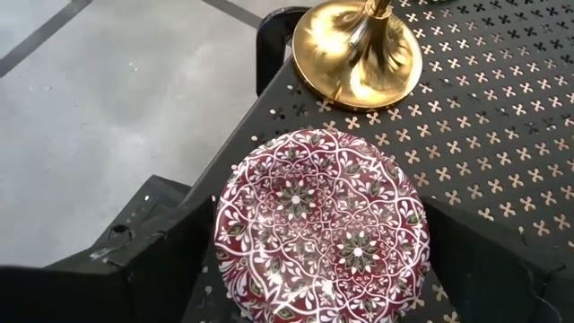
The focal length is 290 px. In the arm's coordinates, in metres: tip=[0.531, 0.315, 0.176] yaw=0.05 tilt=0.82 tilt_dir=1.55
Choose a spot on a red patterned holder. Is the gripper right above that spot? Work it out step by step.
Red patterned holder: at (323, 225)
Spot straight below the gripper: (315, 215)
Error right in the image ~ 0.000 m
Error up in the image ~ -0.008 m
Image right, in the arm's axes = (cos(yaw), sin(yaw)) = (cos(0.05), sin(0.05)) = (0.999, 0.050)
Image up, in the arm's axes = (-sin(yaw), cos(yaw)) = (-0.050, 0.999)
Move = error right * image right + error up * image up = 0.000 * (0.999, 0.050) + (-0.008) * (-0.050, 0.999) = (0.000, -0.008) m
Target = tip + move = (0.531, 0.315) + (0.000, -0.008) = (0.531, 0.307) m
Length of the move = sqrt(0.000**2 + (-0.008)**2) = 0.008 m
Lined up (within 0.02 m)? 0.008 < 0.02, so yes
